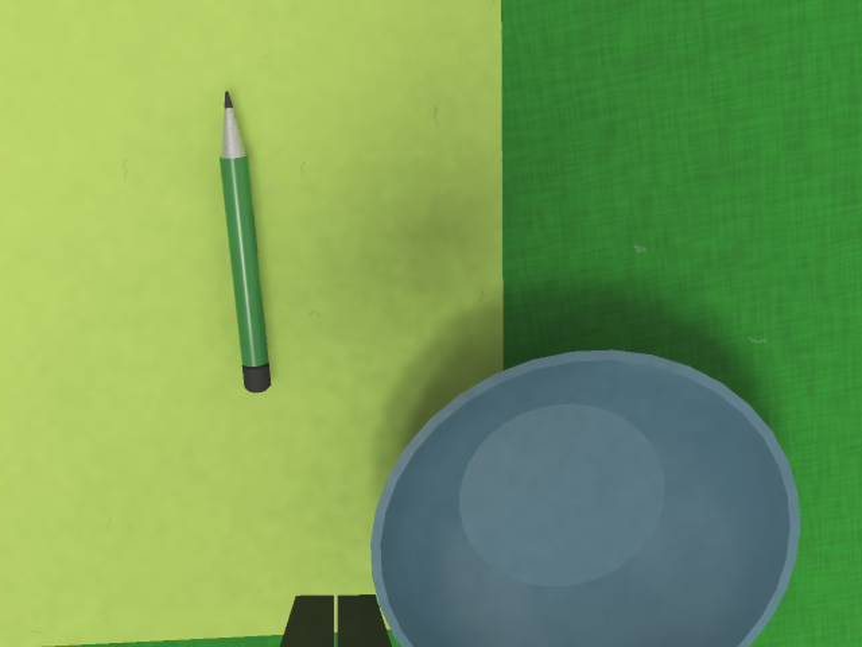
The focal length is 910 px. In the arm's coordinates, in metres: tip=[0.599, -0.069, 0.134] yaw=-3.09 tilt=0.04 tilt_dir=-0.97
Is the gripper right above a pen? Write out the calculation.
Pen: pixel (244, 254)
Going straight down, the gripper lands at: (344, 363)
Gap right in the picture ≈ -0.029 m
Gap up in the picture ≈ 0.038 m
Picture right, in the arm's axes = (cos(yaw), sin(yaw)) = (cos(-3.09), sin(-3.09)) = (-0.999, -0.052)
Picture up, in the arm's axes = (-sin(yaw), cos(yaw)) = (0.052, -0.999)
Move = gap right × picture right + gap up × picture up = -0.029 × (-0.999, -0.052) + 0.038 × (0.052, -0.999) = (0.031, -0.036) m
New position = tip + move = (0.599, -0.069) + (0.031, -0.036) = (0.630, -0.105) m
Length of the move = √(0.031² + (-0.036)²) = 0.048 m
Lined up (within 0.02 m)? 0.048 ≥ 0.02, so no
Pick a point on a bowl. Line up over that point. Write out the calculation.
Bowl: pixel (587, 512)
Going straight down, the gripper lands at: (344, 363)
Gap right in the picture ≈ 0.081 m
Gap up in the picture ≈ -0.051 m
Picture right, in the arm's axes = (cos(yaw), sin(yaw)) = (cos(-3.09), sin(-3.09)) = (-0.999, -0.052)
Picture up, in the arm's axes = (-sin(yaw), cos(yaw)) = (0.052, -0.999)
Move = gap right × picture right + gap up × picture up = 0.081 × (-0.999, -0.052) + (-0.051) × (0.052, -0.999) = (-0.084, 0.047) m
New position = tip + move = (0.599, -0.069) + (-0.084, 0.047) = (0.515, -0.022) m
Length of the move = √((-0.084)² + 0.047²) = 0.096 m
Lined up already (within 0.02 m)? 0.096 ≥ 0.02, so no
